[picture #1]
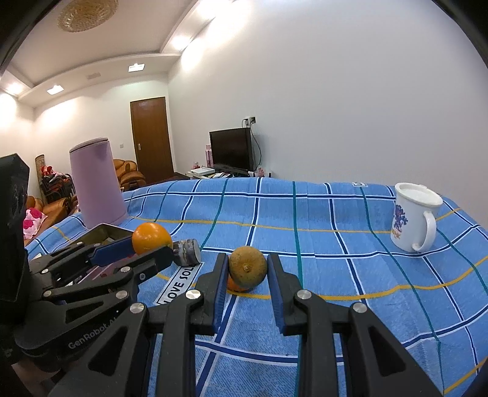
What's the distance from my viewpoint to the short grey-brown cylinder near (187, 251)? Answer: Around 25cm
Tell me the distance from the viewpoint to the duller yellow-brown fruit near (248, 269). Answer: Around 11cm
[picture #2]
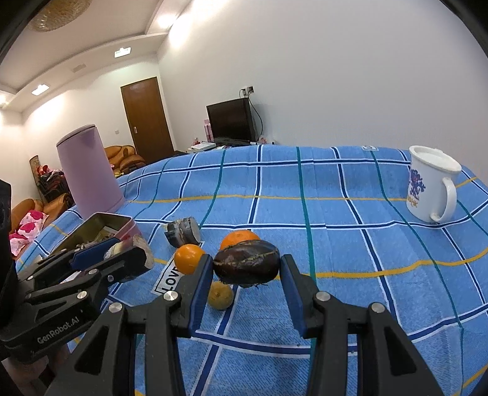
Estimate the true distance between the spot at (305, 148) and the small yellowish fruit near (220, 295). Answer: Around 31cm
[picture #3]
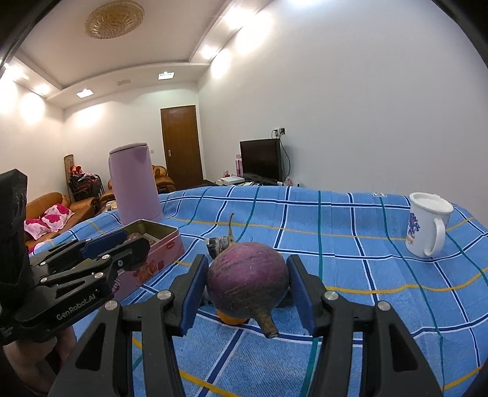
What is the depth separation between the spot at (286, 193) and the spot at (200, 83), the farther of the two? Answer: Around 320cm
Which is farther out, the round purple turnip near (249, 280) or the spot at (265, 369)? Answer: The spot at (265, 369)
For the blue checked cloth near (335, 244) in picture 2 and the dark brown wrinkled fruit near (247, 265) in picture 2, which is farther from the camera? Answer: The blue checked cloth
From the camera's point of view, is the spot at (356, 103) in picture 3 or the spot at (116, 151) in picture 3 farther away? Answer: The spot at (356, 103) in picture 3
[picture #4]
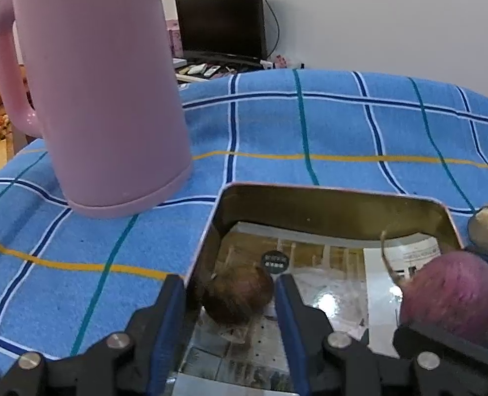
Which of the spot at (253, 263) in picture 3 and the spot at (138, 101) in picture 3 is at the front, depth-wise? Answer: The spot at (253, 263) in picture 3
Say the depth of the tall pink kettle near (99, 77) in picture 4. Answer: Around 19cm
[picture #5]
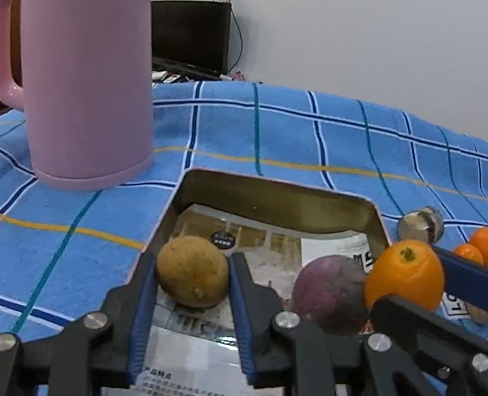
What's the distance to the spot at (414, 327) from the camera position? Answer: Around 9cm
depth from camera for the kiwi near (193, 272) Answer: Around 10cm
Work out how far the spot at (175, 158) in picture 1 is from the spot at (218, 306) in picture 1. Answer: Around 450cm
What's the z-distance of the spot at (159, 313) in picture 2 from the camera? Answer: Around 6cm
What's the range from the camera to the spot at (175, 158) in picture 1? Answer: Around 407cm
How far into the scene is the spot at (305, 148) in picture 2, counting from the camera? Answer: Around 36cm
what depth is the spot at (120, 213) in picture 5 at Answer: Around 24cm
